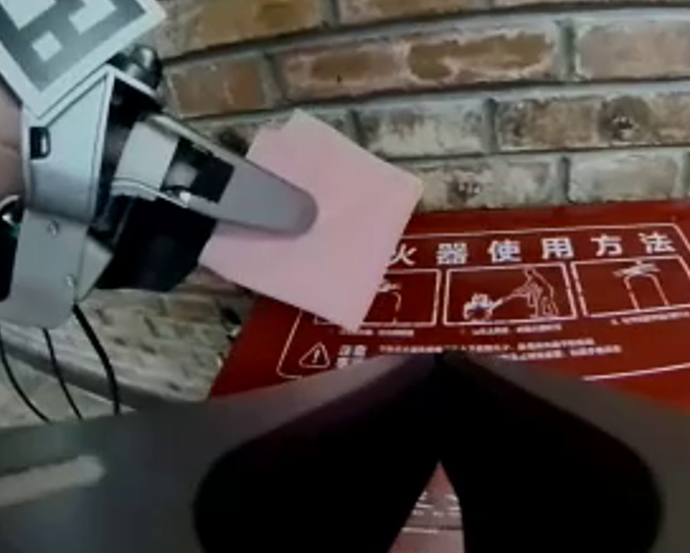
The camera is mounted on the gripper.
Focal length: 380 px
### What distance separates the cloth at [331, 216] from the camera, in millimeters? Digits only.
230

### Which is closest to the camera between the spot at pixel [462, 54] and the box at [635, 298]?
box at [635, 298]

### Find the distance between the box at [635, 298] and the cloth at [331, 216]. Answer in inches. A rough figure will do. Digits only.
8

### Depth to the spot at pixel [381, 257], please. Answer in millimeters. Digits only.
242

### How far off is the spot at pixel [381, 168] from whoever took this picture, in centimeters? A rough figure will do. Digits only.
24

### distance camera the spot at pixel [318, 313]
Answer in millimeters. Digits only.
233

